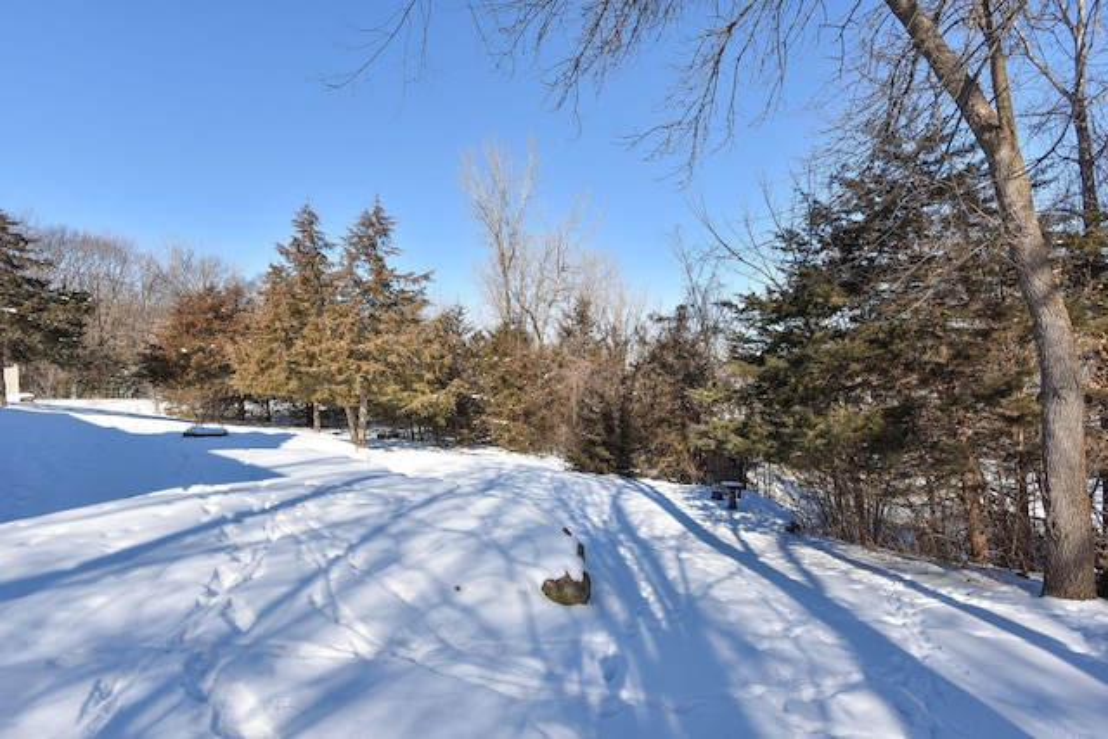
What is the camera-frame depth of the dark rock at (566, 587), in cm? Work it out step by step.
Opposite edges: (541, 590), (591, 585)
Physical size parallel to the image plane ≈ 39.6 cm
Size in the image = √((591 − 541)² + (590 − 585)²) = 50 px
Focal length ≈ 540 px
Depth = focal length × physical size / size in the image = 540 × 39.6 / 50 = 427.7 cm
